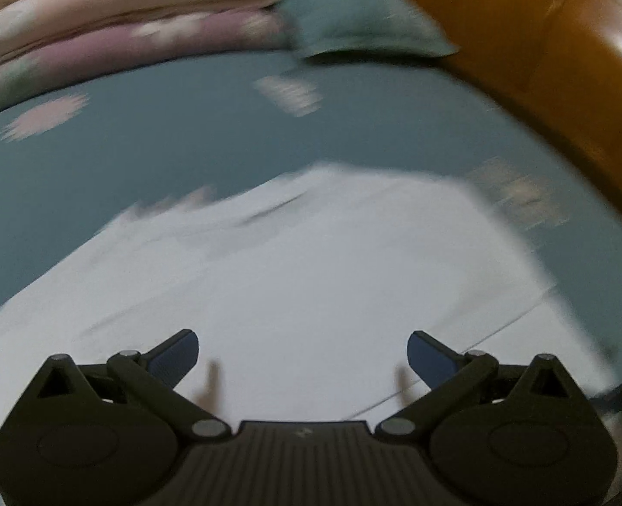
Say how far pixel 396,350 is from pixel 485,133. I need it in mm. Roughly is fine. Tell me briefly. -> I get 480 mm.
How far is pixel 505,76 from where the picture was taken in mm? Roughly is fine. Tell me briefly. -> It's roughly 584 mm from the lens.
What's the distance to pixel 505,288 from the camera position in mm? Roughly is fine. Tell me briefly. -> Maybe 246 mm.
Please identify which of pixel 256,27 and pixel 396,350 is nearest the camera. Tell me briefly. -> That would be pixel 396,350.
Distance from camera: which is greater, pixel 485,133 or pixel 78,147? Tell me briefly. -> That would be pixel 485,133.
